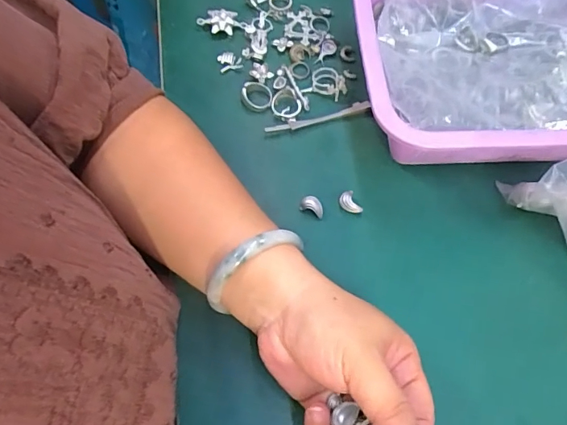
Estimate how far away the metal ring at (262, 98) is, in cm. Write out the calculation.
Edges: (240, 96), (272, 96)
True span ≈ 2.7 cm
Span in pixels = 272 − 240 = 32 px
Focal length ≈ 450 px
Depth = focal length × true span ÷ span in pixels = 450 × 2.7 ÷ 32 = 38.0 cm
